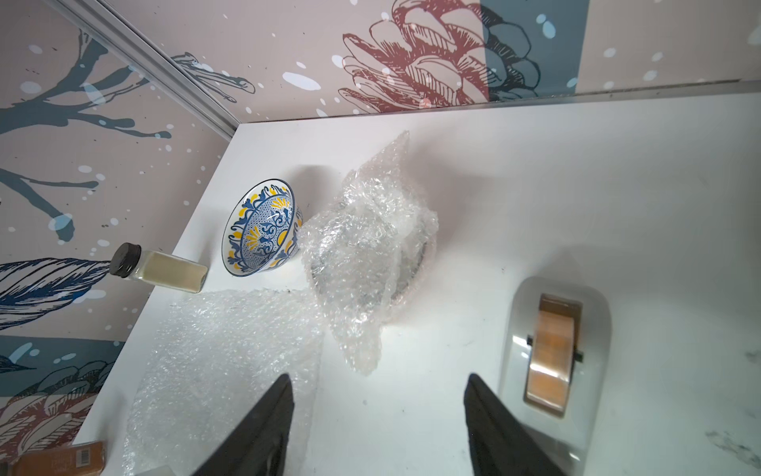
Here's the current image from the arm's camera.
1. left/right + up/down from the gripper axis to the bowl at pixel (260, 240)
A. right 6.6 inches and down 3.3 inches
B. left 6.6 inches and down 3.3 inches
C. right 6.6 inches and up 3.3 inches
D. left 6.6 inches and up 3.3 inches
B.
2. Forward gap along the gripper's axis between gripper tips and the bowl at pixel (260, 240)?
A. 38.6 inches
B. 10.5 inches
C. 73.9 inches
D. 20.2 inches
B.
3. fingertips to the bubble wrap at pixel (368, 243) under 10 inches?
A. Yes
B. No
A.
